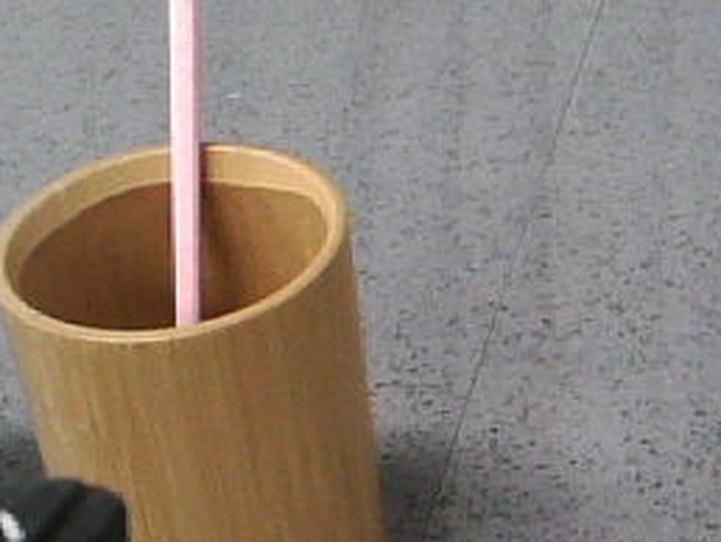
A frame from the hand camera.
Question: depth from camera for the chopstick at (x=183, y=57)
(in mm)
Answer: About 341mm from the camera.

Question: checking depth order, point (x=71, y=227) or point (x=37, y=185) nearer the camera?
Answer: Point (x=71, y=227) is in front.

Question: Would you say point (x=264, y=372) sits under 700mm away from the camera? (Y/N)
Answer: Y

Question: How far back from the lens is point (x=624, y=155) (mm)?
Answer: 576mm, roughly.

